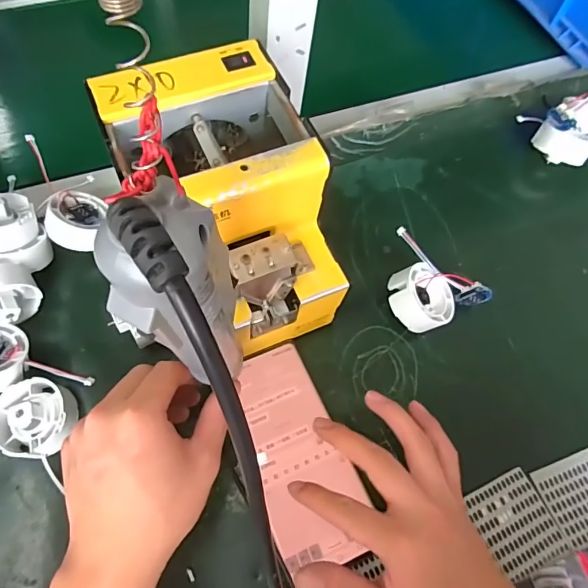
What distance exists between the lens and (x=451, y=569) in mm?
265

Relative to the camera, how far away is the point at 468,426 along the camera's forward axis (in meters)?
0.365

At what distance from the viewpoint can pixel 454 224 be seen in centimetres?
45.1

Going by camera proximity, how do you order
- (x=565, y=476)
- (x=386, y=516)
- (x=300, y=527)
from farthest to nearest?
(x=565, y=476) > (x=300, y=527) > (x=386, y=516)

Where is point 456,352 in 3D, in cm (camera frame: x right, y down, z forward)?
(13.7, 5.0, 39.2)

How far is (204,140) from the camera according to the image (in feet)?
0.968

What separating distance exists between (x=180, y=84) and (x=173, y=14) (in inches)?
34.03

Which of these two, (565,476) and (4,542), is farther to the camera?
(565,476)

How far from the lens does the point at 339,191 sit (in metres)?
0.456

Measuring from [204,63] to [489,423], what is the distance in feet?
1.127

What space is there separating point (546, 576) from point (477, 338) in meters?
0.293

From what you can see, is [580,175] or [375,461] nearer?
[375,461]

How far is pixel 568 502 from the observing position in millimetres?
345

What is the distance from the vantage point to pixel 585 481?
0.353 m

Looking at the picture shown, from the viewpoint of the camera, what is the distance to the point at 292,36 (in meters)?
0.353

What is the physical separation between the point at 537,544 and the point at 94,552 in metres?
0.295

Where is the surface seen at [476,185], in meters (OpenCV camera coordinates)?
(0.186, -0.112, 0.474)

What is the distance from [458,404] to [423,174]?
0.237 metres

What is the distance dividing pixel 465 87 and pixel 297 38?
0.862 ft

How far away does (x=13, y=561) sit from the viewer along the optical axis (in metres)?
0.291

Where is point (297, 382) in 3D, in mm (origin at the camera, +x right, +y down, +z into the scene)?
(2, 70, 356)

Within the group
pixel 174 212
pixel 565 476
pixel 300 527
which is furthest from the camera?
pixel 565 476

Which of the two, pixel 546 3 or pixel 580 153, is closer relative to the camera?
pixel 580 153
